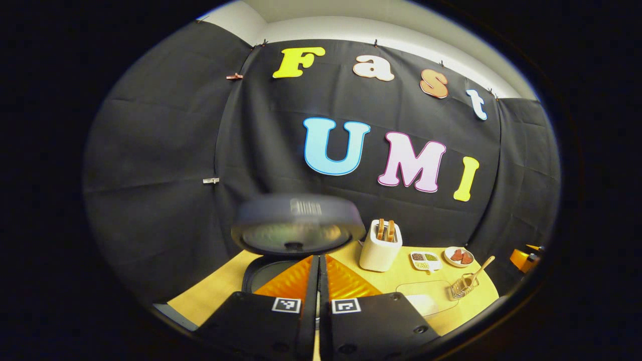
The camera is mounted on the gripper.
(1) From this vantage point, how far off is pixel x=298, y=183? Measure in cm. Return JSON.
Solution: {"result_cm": 78.5}
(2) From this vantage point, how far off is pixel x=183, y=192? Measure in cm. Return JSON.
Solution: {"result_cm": 57.5}
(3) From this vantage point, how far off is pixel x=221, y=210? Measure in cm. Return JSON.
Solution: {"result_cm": 80.3}
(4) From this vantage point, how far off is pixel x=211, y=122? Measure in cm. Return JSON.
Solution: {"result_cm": 65.8}
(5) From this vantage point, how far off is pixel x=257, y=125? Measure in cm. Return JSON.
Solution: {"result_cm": 75.2}
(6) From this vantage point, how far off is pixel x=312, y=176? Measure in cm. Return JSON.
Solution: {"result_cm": 78.3}
